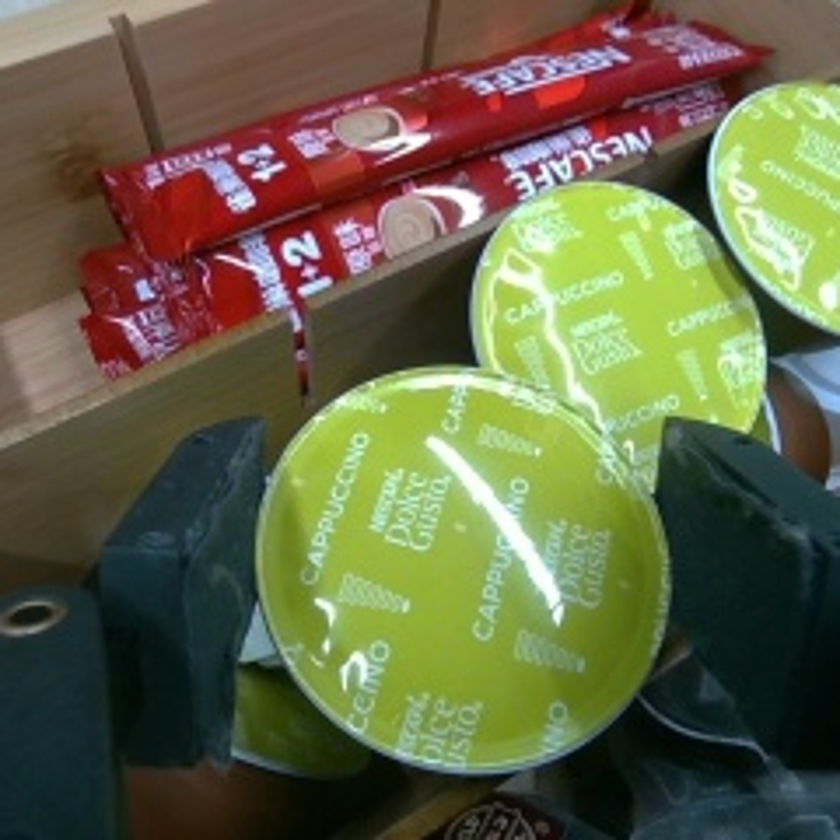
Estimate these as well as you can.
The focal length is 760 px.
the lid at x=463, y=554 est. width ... 44mm
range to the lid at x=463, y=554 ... 95mm
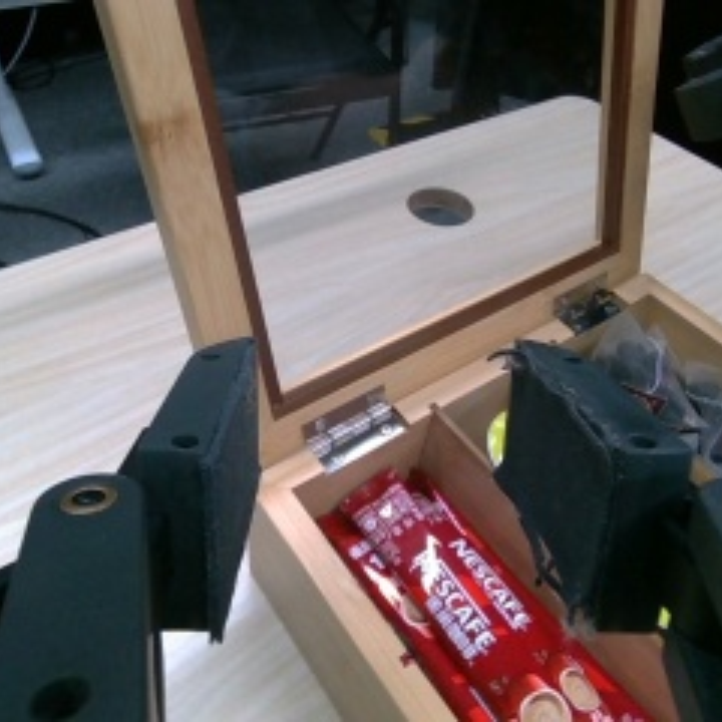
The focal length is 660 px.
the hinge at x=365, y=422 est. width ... 20mm
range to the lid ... 270mm
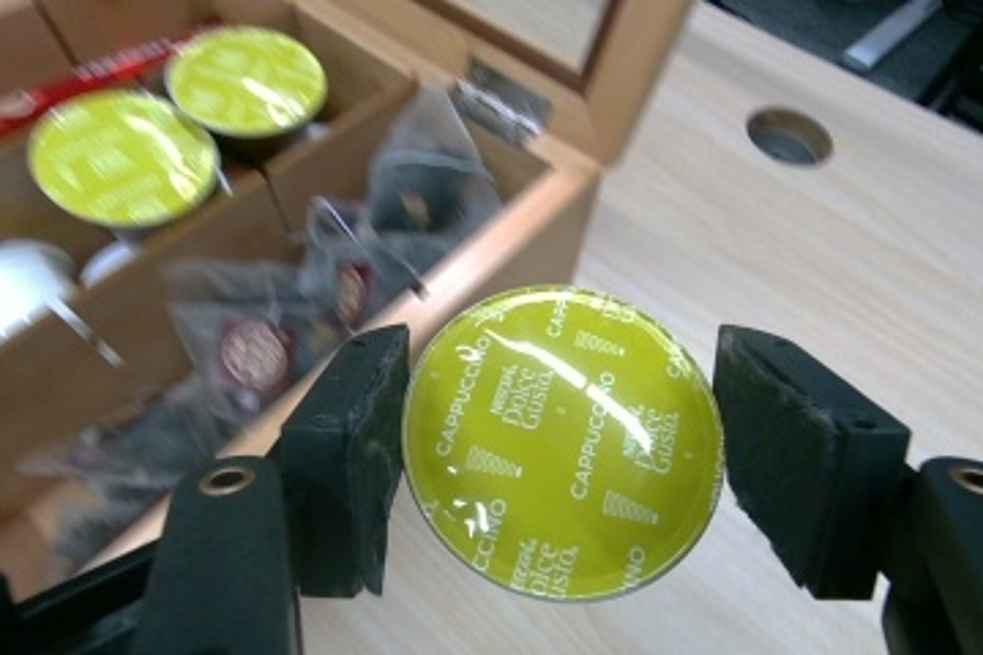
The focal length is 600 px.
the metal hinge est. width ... 19mm
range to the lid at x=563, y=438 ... 82mm
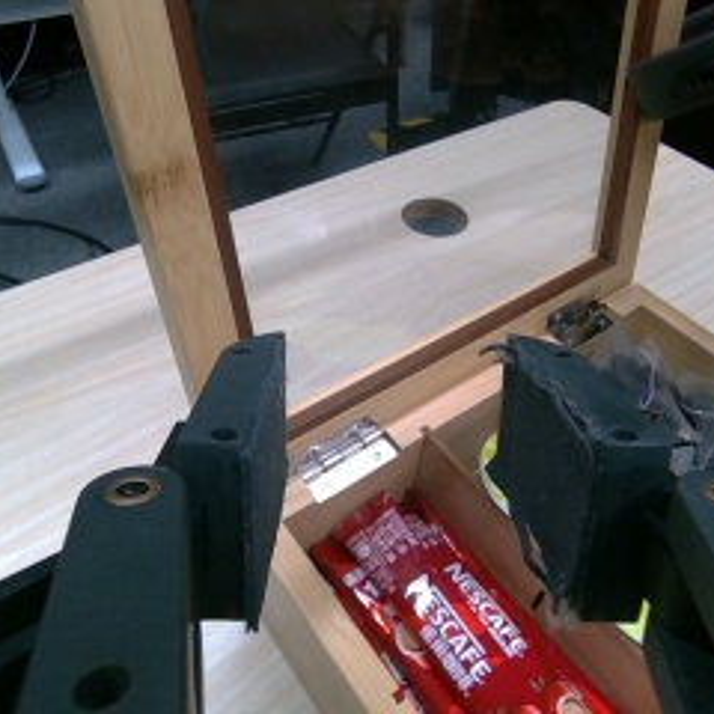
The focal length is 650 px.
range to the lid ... 258mm
